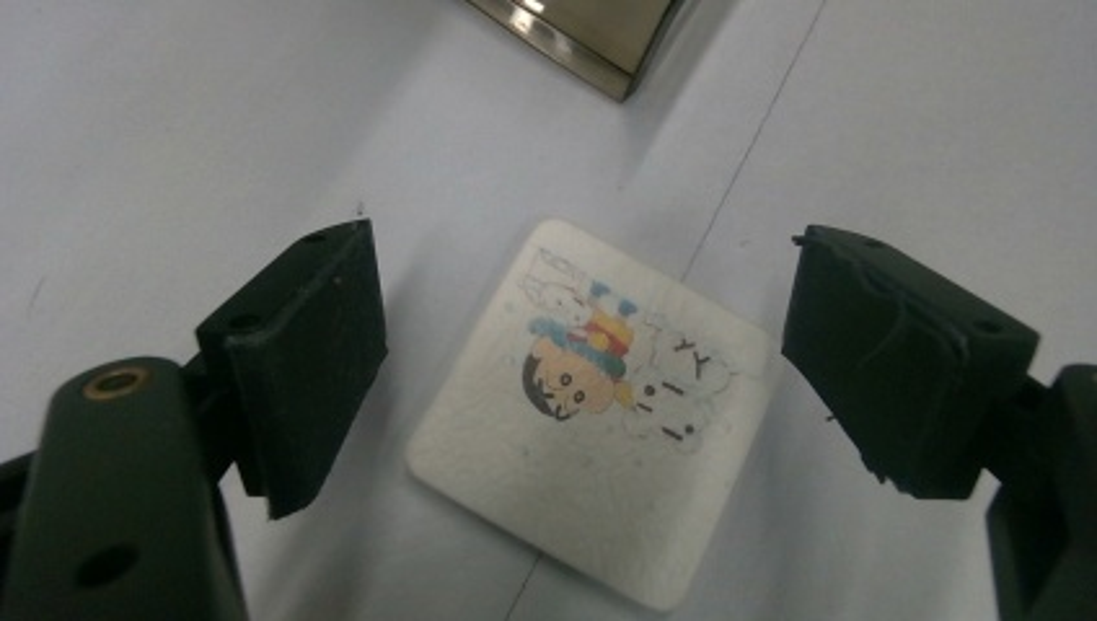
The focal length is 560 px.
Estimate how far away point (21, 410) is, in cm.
10.0
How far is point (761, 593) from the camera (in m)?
0.106
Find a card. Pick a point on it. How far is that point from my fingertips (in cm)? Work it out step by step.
Where the fingertips would meet: pixel (573, 286), depth ≈ 10.8 cm
Card: pixel (583, 433), depth ≈ 10.6 cm
Ahead = object depth − fingertip depth = 10.6 − 10.8 = -0.2 cm
Right of the fingertips ≈ 0.2 cm
Down from the fingertips ≈ 2.8 cm
Straight-line distance = √(ahead² + right² + down²) = √((-0.2)² + 0.2² + 2.8²) = 2.8 cm
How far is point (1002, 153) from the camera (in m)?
0.135
